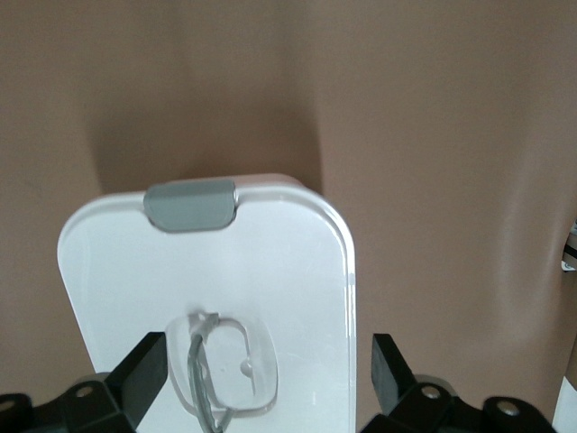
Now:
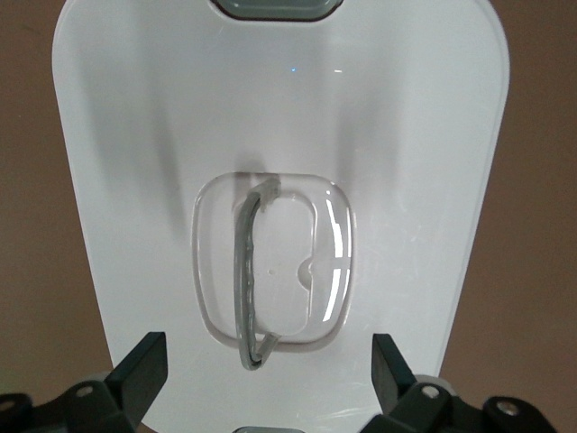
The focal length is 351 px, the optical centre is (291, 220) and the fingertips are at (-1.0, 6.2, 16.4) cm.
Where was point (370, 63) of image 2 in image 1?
[260, 250]
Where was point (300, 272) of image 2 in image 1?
[242, 368]
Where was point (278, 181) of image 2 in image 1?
[216, 317]
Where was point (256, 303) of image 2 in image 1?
[215, 390]
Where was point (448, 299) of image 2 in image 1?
[345, 375]
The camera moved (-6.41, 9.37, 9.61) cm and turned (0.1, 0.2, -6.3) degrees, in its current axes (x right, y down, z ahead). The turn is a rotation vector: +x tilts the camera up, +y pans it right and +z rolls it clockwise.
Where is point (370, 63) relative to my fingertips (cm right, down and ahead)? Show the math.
Same point in image 1: (260, 250)
Lens distortion: small
With the camera's turn undone = (260, 250) rotated by (-0.1, -0.2, 6.3) degrees = (256, 247)
Disparity in y = 247 - 63 = 184 px
Pixels from centre = 247 - 220 = 27 px
Depth = (focal length · move down - pixels from centre · move ahead) / disparity = (351 · 9.37 - 27 · 9.61) / 184 = (3288.87 - 259.47) / 184 = 3029.4 / 184 = 16.5 cm
Right of the camera = (x - centre x) · depth / focal length = (370 - 291) · 16.5 / 351 = 3.7 cm
Down from the camera = (y - centre y) · depth / focal length = (63 - 220) · 16.5 / 351 = -7.4 cm
From the fingertips = (right, down, depth) - fingertips = (3.7, -7.4, 16.5) - (-1.0, 6.2, 16.4) = (4.7, -13.6, 0.1) cm
Would the fingertips close on that exact spot? no
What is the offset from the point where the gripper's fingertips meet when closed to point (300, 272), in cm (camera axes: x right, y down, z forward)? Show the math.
Same point in image 1: (242, 368)
Lens distortion: small
With the camera's turn undone = (242, 368) rotated by (-0.1, -0.2, 6.3) degrees = (225, 362)
Disparity in y = 362 - 272 = 90 px
Pixels from centre = 362 - 220 = 142 px
Depth = (focal length · move down - pixels from centre · move ahead) / disparity = (351 · 9.37 - 142 · 9.61) / 90 = (3288.87 - 1364.62) / 90 = 1924.25 / 90 = 21.4 cm
Right of the camera = (x - centre x) · depth / focal length = (300 - 291) · 21.4 / 351 = 0.5 cm
Down from the camera = (y - centre y) · depth / focal length = (272 - 220) · 21.4 / 351 = 3.2 cm
From the fingertips = (right, down, depth) - fingertips = (0.5, 3.2, 21.4) - (-1.0, 6.2, 16.4) = (1.5, -3.0, 5.0) cm
Would the fingertips close on that exact spot? no
